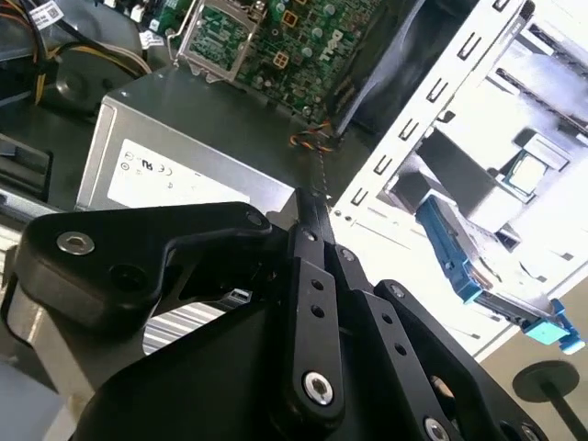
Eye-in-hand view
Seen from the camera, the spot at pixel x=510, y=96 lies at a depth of 0.332 metres.
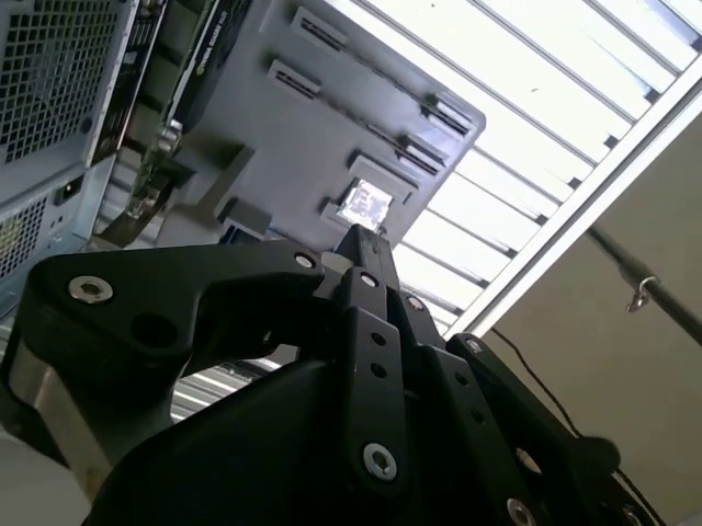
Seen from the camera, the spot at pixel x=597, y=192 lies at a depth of 0.367 metres.
